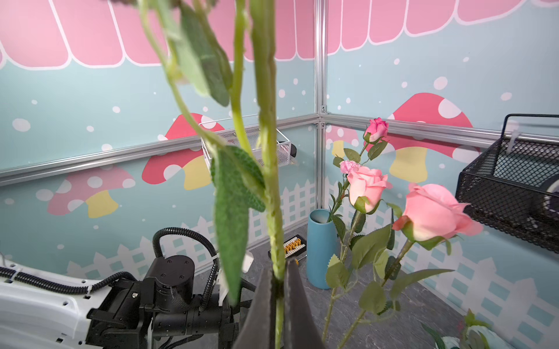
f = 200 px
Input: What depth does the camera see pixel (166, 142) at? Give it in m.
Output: 0.568 metres
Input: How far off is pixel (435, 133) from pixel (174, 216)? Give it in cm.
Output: 78.8 centimetres
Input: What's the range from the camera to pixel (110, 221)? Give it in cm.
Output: 57.4 centimetres
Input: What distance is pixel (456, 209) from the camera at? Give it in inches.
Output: 7.1 inches
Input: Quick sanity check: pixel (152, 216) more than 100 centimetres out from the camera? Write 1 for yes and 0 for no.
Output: 0
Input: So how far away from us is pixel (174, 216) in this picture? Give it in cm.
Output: 66.1 centimetres
